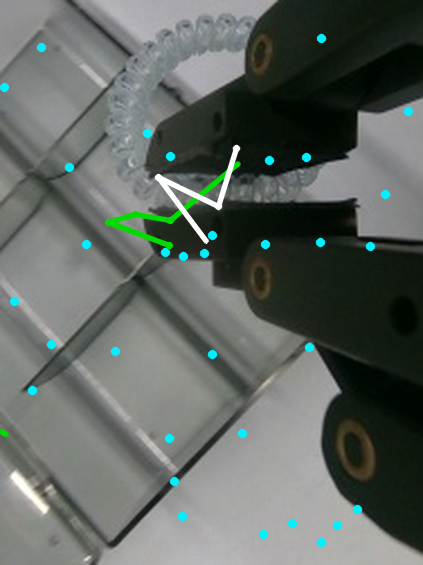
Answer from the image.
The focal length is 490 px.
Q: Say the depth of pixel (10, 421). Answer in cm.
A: Looking through the camera, pixel (10, 421) is about 22cm away.
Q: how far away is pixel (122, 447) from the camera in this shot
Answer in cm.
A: The camera is separated from pixel (122, 447) by 21cm.
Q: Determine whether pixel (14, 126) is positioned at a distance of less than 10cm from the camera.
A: no
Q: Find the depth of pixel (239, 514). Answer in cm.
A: Along the camera's viewing axis, pixel (239, 514) is 20cm out.
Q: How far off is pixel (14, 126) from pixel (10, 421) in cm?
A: Pixel (10, 421) and pixel (14, 126) sit about 13cm from each other.
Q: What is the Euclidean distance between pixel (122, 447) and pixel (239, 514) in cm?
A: The direct distance between pixel (122, 447) and pixel (239, 514) works out to 5cm.
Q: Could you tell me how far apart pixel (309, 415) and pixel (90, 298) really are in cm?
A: The actual distance between pixel (309, 415) and pixel (90, 298) is close to 10cm.
